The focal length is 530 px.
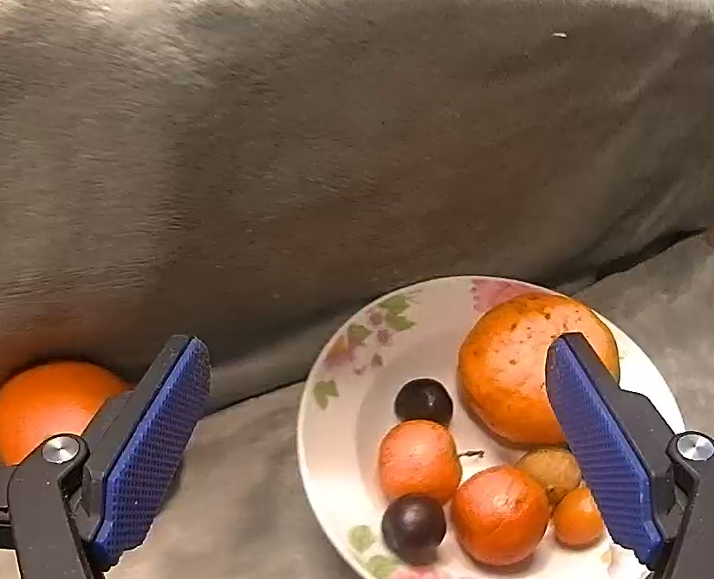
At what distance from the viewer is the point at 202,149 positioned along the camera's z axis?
0.466 feet

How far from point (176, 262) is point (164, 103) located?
2.18 inches

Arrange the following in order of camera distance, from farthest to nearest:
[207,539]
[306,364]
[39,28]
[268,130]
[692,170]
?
1. [692,170]
2. [306,364]
3. [207,539]
4. [268,130]
5. [39,28]

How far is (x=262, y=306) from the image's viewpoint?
21.5 centimetres

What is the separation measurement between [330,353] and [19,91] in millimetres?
164

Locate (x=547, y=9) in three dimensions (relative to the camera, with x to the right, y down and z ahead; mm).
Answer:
(70, -101, 167)

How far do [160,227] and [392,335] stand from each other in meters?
0.14

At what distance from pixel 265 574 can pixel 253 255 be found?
12.9 centimetres

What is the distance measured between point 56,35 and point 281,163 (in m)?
0.08

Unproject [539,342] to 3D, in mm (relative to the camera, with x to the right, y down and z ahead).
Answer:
(75, 24, 213)

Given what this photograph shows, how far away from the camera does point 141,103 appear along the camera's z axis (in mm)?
125

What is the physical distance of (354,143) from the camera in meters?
0.17

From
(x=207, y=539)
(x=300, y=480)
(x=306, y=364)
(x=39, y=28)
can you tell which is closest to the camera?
(x=39, y=28)

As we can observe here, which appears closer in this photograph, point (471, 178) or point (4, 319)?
point (4, 319)

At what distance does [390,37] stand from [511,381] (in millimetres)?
141

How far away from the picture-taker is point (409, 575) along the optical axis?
177 millimetres

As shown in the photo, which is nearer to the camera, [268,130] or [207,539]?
[268,130]

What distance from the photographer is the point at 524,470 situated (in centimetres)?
21.1

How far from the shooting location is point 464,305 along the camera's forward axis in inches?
10.68

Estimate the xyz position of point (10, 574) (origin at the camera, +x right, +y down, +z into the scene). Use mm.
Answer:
(-145, 129, 168)

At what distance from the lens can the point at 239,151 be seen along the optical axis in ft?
0.49

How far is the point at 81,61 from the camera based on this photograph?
0.12 metres

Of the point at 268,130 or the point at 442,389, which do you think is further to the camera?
the point at 442,389
